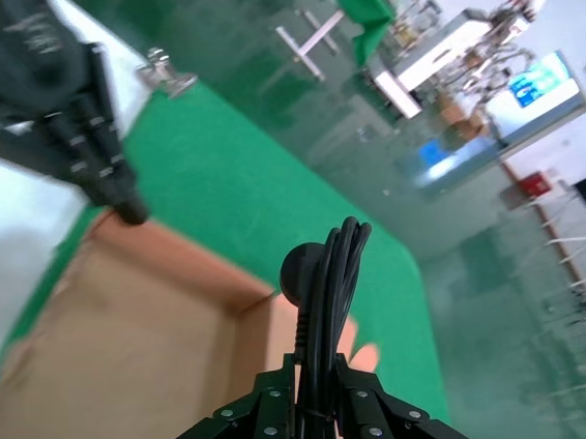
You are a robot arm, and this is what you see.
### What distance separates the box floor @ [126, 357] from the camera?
332 mm

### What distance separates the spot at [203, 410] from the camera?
354 mm

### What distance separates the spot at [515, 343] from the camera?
3104 mm

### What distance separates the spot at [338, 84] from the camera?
3824 mm

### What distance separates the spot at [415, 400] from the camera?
578 mm

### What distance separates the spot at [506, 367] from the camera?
2789 mm

